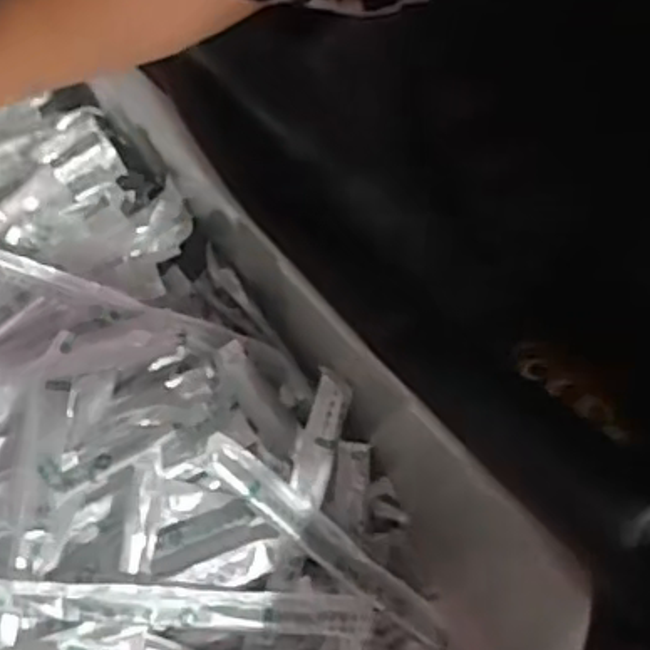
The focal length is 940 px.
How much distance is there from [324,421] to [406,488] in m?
0.104

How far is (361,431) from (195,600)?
0.156 metres

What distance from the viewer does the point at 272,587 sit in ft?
2.003

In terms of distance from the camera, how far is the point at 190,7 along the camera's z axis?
409 millimetres

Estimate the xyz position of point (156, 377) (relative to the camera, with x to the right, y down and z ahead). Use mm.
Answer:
(-110, 34, 605)

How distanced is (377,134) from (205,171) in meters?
0.087

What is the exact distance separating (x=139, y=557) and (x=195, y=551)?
36 millimetres

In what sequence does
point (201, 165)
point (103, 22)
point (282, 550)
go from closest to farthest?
point (103, 22), point (201, 165), point (282, 550)

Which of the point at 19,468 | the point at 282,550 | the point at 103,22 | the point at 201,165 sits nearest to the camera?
the point at 103,22

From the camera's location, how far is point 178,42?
425 millimetres

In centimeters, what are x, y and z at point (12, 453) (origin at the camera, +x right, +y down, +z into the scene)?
(-19.2, 7.9, 56.4)

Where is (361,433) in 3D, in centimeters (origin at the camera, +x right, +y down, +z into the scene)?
(2.3, 7.3, 64.2)

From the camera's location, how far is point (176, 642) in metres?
0.597

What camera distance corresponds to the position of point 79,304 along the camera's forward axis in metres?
0.558

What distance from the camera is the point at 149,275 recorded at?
0.589 m

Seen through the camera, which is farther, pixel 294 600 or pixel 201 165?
pixel 294 600

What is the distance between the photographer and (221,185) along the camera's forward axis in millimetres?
455

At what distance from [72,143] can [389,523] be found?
1.108 feet

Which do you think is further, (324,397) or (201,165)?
(324,397)

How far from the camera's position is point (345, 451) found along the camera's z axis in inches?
25.31

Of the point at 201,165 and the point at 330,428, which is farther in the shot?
the point at 330,428

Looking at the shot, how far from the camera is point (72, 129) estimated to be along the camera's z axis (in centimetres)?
57.1

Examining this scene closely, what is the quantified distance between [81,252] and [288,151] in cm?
16.9
